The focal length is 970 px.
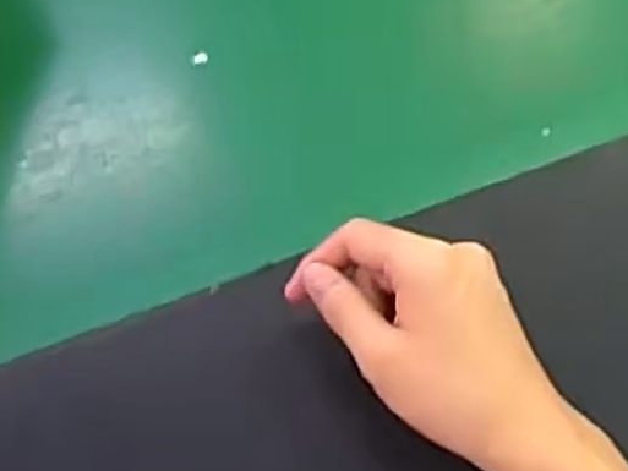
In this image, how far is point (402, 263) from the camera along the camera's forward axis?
442 mm

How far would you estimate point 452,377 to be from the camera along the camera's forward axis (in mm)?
417

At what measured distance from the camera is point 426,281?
43.3 cm

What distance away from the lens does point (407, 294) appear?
1.434 feet

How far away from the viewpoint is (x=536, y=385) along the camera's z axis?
1.363ft

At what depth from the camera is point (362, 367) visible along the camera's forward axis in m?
0.439

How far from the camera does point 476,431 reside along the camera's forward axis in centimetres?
40.9

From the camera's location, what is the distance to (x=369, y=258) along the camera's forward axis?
0.457 m

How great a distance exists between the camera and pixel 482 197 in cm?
55.8
